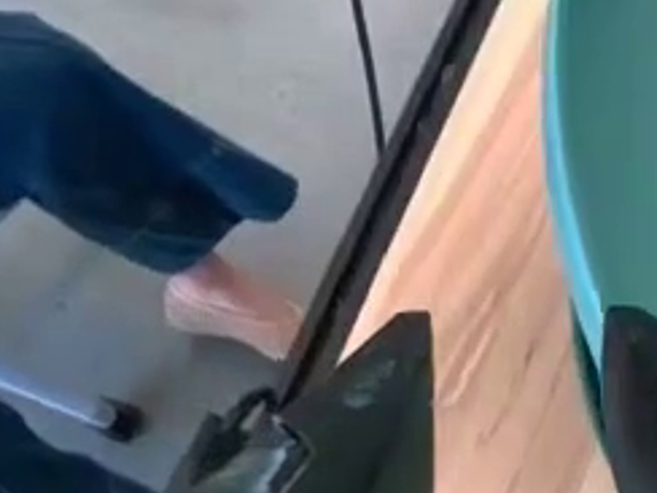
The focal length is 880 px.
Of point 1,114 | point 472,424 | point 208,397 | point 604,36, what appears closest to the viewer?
point 604,36

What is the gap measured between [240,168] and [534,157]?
583 mm

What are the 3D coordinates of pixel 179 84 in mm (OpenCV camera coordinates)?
(-206, -227, 1257)

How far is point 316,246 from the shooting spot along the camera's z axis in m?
1.075

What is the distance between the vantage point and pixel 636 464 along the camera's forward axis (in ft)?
0.298

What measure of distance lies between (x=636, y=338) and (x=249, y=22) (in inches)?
48.14

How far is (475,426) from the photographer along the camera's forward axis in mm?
298

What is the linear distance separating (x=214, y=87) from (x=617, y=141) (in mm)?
1102

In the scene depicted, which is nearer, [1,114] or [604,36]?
[604,36]

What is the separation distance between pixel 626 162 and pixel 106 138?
689 mm

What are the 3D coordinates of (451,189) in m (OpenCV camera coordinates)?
(0.048, -0.022, 0.337)

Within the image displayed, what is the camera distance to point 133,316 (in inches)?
43.75

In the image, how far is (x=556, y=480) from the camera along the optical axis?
0.925 feet

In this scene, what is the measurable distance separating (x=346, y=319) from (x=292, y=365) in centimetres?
2.6

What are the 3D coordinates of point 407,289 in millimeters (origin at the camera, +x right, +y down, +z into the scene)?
(30, 16, 326)

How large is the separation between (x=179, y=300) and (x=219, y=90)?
1.120 feet

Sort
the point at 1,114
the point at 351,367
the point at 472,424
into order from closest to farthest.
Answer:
the point at 351,367, the point at 472,424, the point at 1,114

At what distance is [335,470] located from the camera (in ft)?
0.226

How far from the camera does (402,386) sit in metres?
0.084

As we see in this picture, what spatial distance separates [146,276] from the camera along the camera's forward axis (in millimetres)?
1129

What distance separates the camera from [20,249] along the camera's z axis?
1218 mm

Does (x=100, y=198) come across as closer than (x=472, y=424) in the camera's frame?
No
